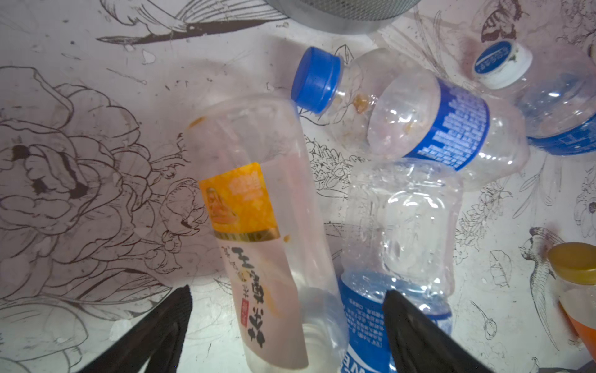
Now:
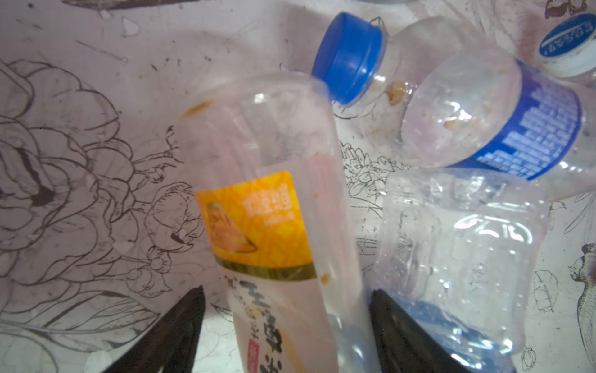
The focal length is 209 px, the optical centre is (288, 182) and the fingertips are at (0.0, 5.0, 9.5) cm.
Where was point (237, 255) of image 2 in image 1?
[227, 226]
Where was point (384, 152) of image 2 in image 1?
[354, 151]
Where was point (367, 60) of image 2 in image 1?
[330, 81]
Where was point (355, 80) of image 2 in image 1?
[322, 95]
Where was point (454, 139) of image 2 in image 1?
[398, 138]
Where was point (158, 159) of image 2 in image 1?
[170, 159]
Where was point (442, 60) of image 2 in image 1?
[392, 79]
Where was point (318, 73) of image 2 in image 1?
[295, 90]
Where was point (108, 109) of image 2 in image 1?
[131, 121]
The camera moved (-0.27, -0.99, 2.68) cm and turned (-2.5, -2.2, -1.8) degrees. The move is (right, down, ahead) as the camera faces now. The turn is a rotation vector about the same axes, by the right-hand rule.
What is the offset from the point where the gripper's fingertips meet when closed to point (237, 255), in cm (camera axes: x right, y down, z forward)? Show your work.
Match in image 1: (227, 226)
Lens distortion: small
With the camera's turn undone = (227, 226) rotated by (2.5, 2.2, 1.8) degrees = (235, 214)
Disparity in y = 214 − 255 = -41 px
Pixels from centre = 214 − 182 = 32 px
Depth = (focal length × move down − pixels from centre × move ahead) ÷ disparity = (209 × (-0.99) − 32 × 2.68) ÷ (-41) = (-206.91 − 85.76) ÷ (-41) = -292.67 ÷ (-41) = 7.1 cm
Right of the camera ≈ -1.7 cm
Down from the camera ≈ 2.3 cm
From the fingertips = (right, down, depth) − fingertips = (-1.7, 2.3, 7.1) − (0.0, 5.0, 9.5) = (-1.7, -2.7, -2.4) cm
Would the fingertips close on that exact spot? no
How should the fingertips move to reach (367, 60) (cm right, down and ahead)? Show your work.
Match in image 1: (330, 81)
Lens distortion: small
With the camera's turn undone = (330, 81) rotated by (2.5, 2.2, 1.8) degrees = (343, 70)
Disparity in x = 343 − 367 = -24 px
Pixels from centre = 343 − 288 = 55 px
Depth = (focal length × move right − pixels from centre × move ahead) ÷ disparity = (209 × (-0.27) − 55 × 2.68) ÷ (-24) = (-56.43 − 147.4) ÷ (-24) = -203.83 ÷ (-24) = 8.5 cm
Right of the camera ≈ 3.2 cm
Down from the camera ≈ -4.6 cm
From the fingertips = (right, down, depth) − fingertips = (3.2, -4.6, 8.5) − (0.0, 5.0, 9.5) = (3.2, -9.6, -1.0) cm
Would the fingertips close on that exact spot? no
